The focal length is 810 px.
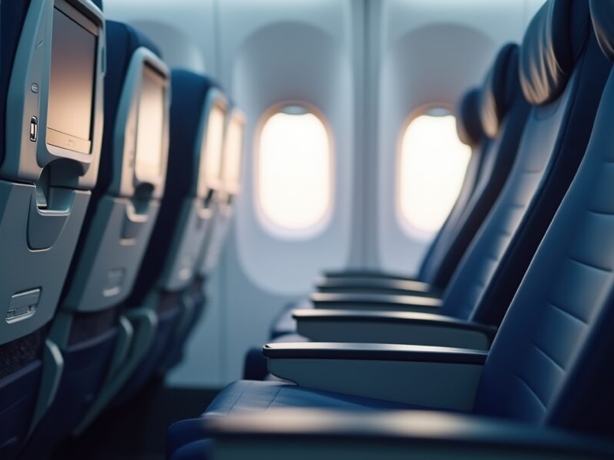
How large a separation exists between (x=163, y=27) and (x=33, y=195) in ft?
13.5

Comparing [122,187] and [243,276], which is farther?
[243,276]

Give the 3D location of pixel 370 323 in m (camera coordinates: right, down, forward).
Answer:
(0.16, 0.24, 2.13)

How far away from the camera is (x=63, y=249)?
1.67 meters

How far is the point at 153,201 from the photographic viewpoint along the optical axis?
2.47 m

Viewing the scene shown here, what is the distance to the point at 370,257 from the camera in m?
5.40

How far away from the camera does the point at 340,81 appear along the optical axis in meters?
5.32

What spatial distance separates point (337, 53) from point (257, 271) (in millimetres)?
1527

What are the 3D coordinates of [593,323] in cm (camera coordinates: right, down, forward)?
(35, 11, 99)

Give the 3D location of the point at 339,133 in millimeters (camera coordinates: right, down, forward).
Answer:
(213, -634, 5365)

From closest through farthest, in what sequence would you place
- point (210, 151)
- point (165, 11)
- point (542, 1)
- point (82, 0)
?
point (82, 0)
point (542, 1)
point (210, 151)
point (165, 11)

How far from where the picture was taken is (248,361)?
2293 millimetres

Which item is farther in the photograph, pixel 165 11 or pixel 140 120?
pixel 165 11

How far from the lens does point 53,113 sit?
1.51 metres

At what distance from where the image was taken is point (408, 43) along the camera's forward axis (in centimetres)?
529

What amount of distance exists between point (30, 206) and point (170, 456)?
515 millimetres

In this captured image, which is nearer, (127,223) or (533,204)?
(533,204)

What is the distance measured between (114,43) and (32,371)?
0.88 metres

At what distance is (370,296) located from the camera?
289 cm

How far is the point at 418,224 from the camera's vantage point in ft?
18.1

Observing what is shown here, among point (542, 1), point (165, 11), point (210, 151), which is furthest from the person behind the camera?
point (165, 11)

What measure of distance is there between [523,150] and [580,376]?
1391mm

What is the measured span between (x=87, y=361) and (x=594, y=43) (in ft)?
4.87
